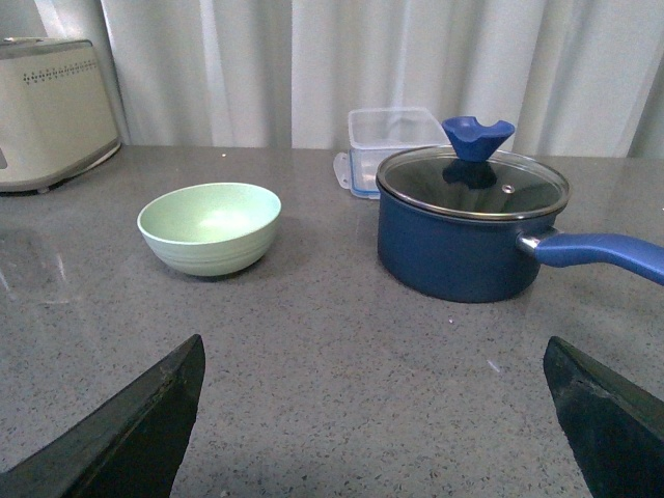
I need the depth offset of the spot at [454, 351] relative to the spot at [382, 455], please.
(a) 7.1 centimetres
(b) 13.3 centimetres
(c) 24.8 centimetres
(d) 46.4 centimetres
a
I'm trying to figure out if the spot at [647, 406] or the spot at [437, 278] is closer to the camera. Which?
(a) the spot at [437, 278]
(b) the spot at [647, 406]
b
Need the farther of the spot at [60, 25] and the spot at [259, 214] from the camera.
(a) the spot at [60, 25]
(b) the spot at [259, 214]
a
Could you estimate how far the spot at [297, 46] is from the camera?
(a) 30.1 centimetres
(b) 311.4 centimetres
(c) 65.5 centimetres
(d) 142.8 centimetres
c
